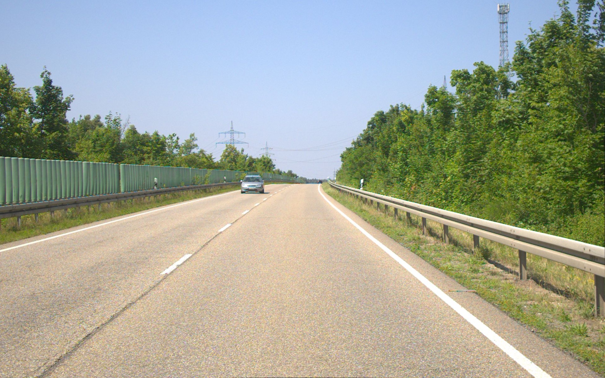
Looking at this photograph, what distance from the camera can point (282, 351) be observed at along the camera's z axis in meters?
9.29

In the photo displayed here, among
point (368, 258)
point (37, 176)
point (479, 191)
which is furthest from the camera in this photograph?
point (479, 191)

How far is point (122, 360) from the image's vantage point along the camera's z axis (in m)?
8.74

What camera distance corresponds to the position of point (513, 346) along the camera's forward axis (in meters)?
9.62

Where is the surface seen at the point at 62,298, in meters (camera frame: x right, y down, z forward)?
(-2.86, 1.36, 12.97)

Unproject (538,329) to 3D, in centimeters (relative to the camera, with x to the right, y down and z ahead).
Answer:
(240, 144, 1087)

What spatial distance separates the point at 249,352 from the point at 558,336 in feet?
10.4

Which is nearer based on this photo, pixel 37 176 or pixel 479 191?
pixel 37 176

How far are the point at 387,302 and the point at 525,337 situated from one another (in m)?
2.87

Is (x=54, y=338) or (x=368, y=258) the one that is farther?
(x=368, y=258)

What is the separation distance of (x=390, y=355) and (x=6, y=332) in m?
3.76

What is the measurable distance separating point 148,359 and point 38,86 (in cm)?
4257

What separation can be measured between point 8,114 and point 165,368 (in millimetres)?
44155

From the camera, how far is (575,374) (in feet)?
27.4

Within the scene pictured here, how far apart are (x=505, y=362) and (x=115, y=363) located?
3.16 m

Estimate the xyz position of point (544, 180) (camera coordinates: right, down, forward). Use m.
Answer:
(6.49, -0.13, 28.67)

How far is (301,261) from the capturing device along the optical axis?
1874 centimetres

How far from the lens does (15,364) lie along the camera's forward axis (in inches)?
337

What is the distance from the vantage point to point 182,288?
1406 centimetres

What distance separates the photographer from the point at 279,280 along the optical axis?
1524 cm

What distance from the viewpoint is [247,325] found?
1076cm

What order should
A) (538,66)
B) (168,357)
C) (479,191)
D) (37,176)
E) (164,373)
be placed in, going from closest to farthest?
(164,373)
(168,357)
(37,176)
(538,66)
(479,191)

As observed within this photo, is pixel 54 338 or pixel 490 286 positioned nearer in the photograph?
pixel 54 338
